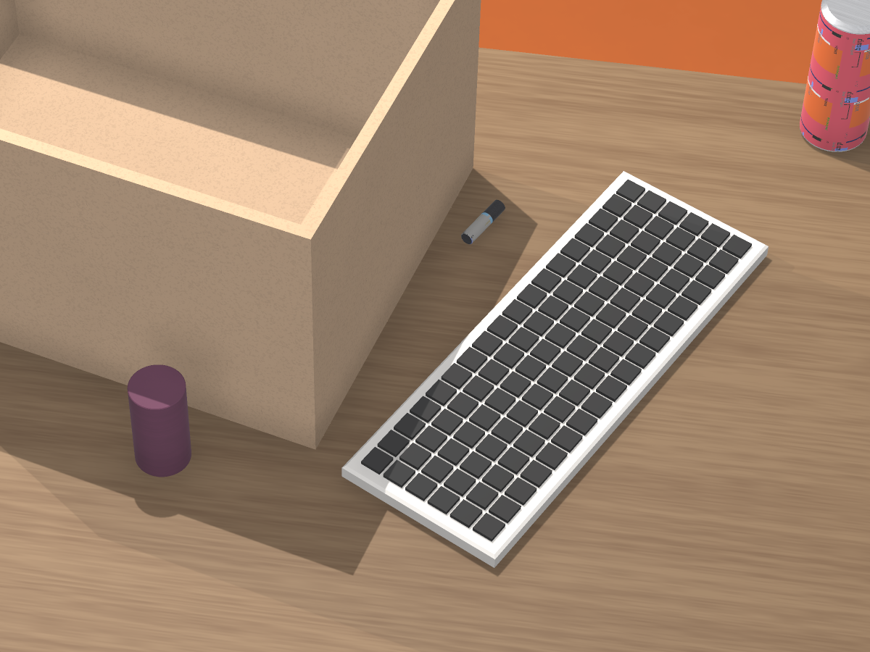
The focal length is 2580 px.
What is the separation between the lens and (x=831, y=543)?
69.96 inches

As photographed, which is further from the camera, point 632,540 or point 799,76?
point 799,76

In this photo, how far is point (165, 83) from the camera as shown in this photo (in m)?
2.05

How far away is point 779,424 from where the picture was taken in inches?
72.59

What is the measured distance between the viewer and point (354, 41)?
1.94 metres

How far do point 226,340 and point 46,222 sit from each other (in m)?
0.15

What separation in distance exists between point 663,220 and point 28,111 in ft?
1.66

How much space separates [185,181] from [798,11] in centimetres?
165.0

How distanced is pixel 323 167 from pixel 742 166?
12.82 inches

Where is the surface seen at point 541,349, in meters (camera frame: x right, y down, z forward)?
(0.077, 0.017, 1.862)

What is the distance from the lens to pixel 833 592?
175.0 centimetres

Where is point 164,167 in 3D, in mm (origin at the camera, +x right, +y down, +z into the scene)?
(-209, -122, 1991)

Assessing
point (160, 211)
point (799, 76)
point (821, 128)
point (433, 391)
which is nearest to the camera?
point (160, 211)

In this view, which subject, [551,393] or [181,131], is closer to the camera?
[551,393]

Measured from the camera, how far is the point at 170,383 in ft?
5.77

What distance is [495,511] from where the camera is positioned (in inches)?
69.59

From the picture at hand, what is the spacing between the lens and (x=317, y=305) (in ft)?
5.62
